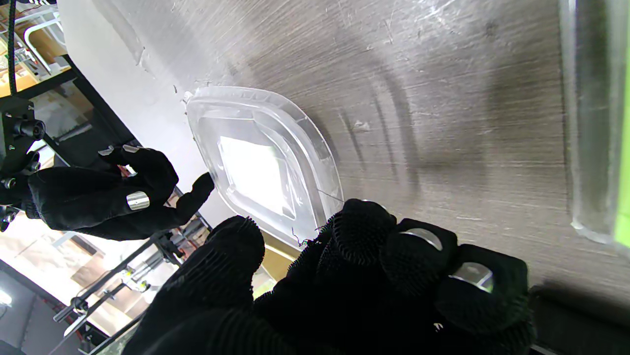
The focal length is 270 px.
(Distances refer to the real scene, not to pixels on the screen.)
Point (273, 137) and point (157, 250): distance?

91.7 inches.

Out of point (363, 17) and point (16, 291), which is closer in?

Point (363, 17).

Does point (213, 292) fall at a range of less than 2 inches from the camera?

No.

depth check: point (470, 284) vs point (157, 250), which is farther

Point (157, 250).

